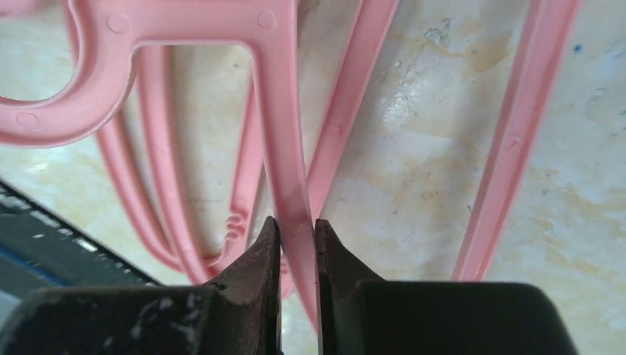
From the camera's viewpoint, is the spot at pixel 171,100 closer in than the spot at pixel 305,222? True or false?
False
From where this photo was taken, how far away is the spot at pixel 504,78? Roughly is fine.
Approximately 15cm
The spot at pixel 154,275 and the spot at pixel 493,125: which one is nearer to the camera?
The spot at pixel 493,125
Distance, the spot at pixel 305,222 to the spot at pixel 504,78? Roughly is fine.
Approximately 12cm
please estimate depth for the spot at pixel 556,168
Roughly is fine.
Approximately 17cm
